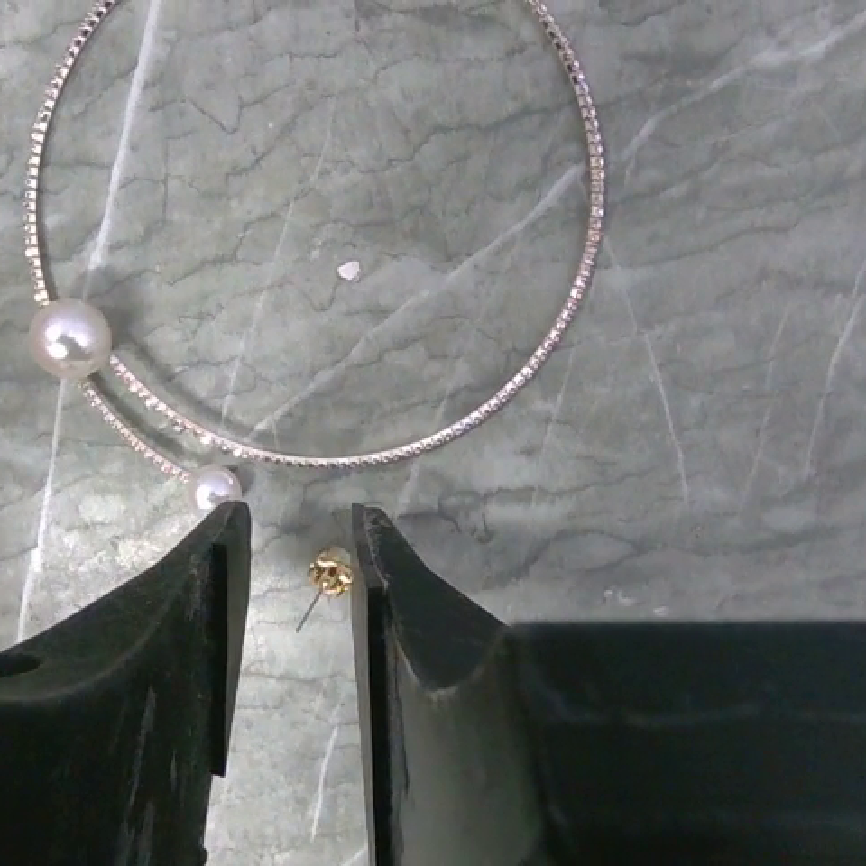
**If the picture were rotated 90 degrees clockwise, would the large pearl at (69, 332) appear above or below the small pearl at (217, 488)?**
Above

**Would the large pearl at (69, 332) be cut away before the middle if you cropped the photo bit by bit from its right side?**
No

